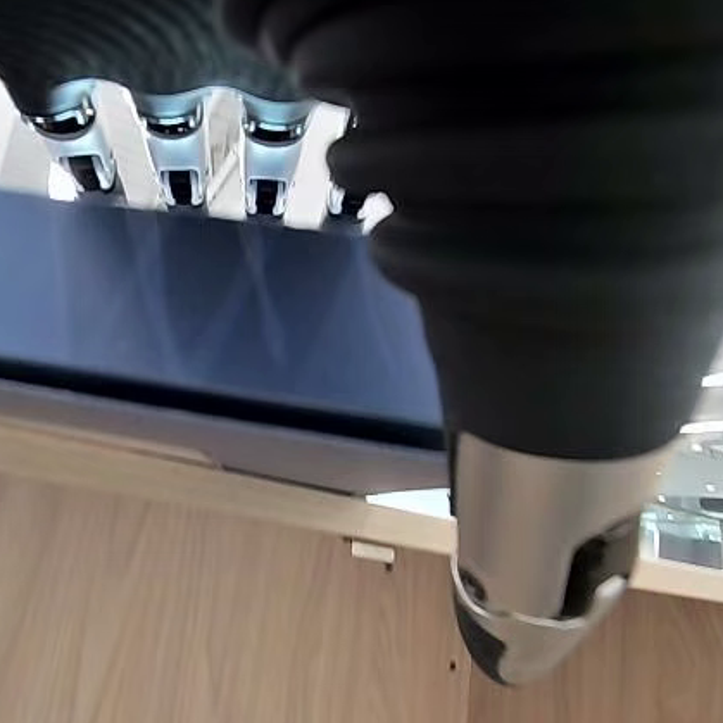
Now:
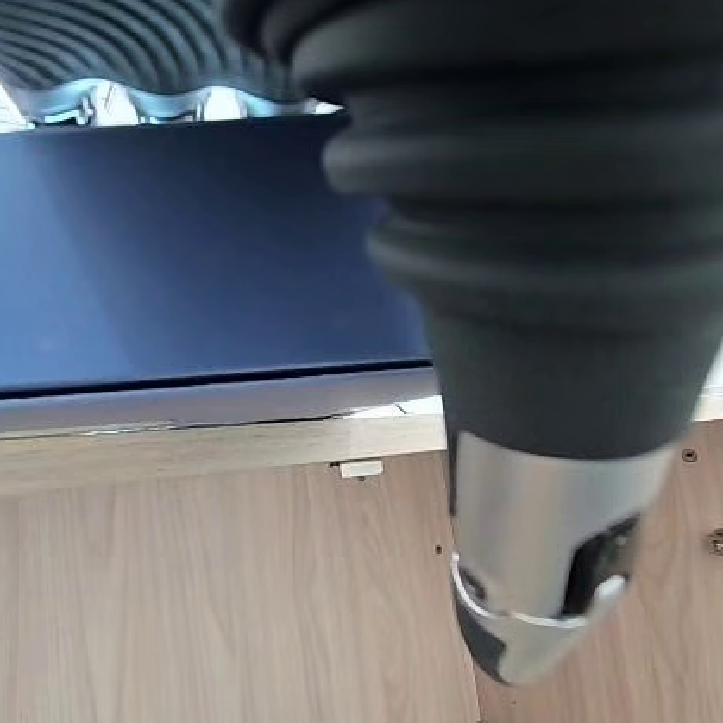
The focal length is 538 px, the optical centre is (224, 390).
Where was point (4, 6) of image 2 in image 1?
on the gripper
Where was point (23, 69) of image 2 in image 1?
on the gripper
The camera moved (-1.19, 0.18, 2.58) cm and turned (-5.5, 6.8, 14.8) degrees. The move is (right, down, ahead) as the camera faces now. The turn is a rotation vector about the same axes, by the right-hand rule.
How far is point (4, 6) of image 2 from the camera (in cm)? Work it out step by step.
Match in image 1: it moves with the camera, so can't triangulate
Depth ~ 7.4 cm
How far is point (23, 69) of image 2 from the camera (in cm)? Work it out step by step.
Match in image 1: it moves with the camera, so can't triangulate
Depth ~ 8.8 cm
